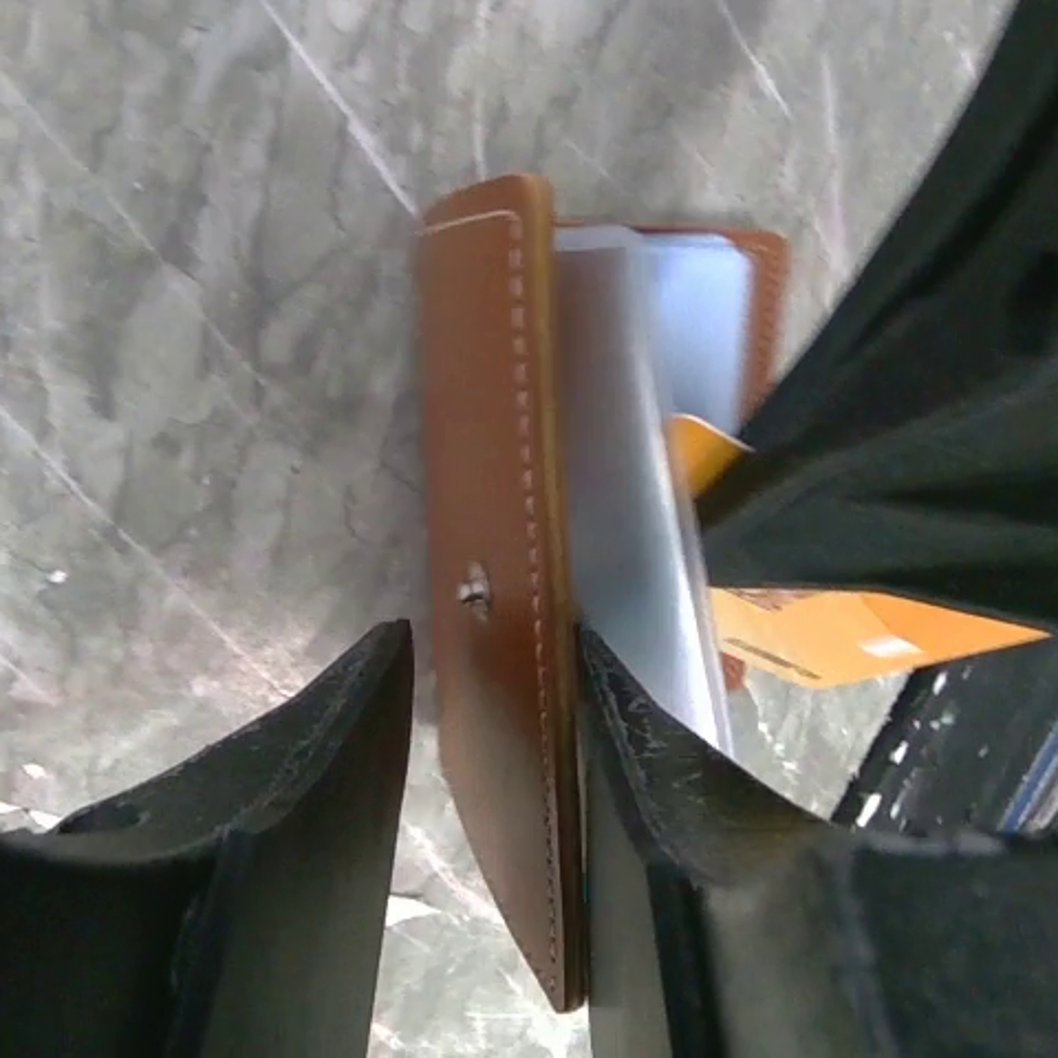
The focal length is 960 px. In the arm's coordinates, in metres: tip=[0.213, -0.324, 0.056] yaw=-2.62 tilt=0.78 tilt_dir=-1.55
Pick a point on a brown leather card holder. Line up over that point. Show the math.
Brown leather card holder: at (486, 241)
Going straight down, the gripper lands at: (487, 646)
Offset right in the image ≈ -0.003 m
Offset up in the image ≈ 0.061 m
Image right, in the arm's axes = (cos(yaw), sin(yaw)) = (cos(-2.62), sin(-2.62)) = (-0.867, -0.498)
Image up, in the arm's axes = (-sin(yaw), cos(yaw)) = (0.498, -0.867)
Move = offset right × image right + offset up × image up = -0.003 × (-0.867, -0.498) + 0.061 × (0.498, -0.867) = (0.033, -0.051) m
New position = tip + move = (0.213, -0.324) + (0.033, -0.051) = (0.246, -0.375) m
Length of the move = √(0.033² + (-0.051)²) = 0.061 m
Lined up already (within 0.02 m)? 0.061 ≥ 0.02, so no
